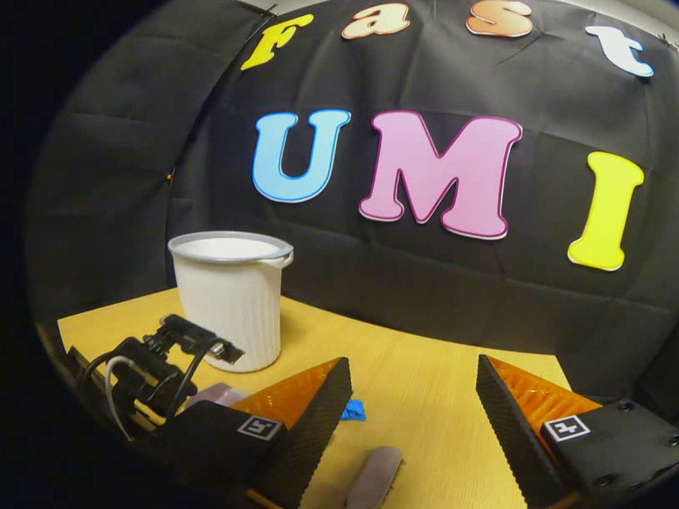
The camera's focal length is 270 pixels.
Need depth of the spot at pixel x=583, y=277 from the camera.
I'd estimate 38.2 cm.
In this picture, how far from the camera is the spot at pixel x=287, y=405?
About 9.5 cm.
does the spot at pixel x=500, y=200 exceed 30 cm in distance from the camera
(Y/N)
Y
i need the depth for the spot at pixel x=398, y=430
Around 31.4 cm.
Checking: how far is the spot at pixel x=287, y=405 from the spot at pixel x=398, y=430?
I get 33.1 cm.
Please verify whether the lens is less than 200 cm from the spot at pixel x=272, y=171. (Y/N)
Y
